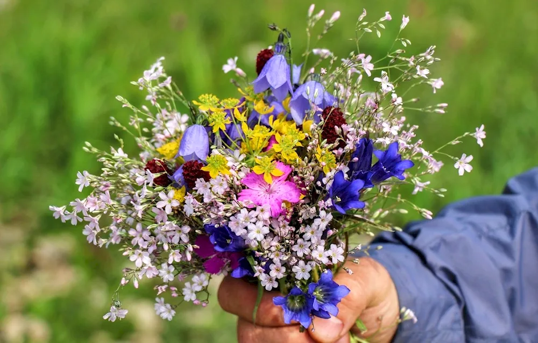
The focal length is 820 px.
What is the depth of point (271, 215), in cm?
38.9
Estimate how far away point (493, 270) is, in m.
0.54
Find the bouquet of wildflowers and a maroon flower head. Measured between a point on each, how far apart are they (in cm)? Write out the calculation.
Bouquet of wildflowers: pixel (263, 173), depth ~ 39.3 cm
Maroon flower head: pixel (331, 123), depth ~ 39.8 cm
Difference in the image plane ~ 4.1 cm
Depth difference = 39.8 - 39.3 = 0.5 cm
Distance = sqrt(difference in the image plane**2 + depth difference**2) = sqrt(4.1**2 + 0.5**2) = 4.1 cm
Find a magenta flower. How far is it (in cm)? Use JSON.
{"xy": [270, 190], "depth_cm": 39.4}
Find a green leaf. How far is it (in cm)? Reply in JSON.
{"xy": [257, 301], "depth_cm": 41.9}
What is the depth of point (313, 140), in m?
0.40
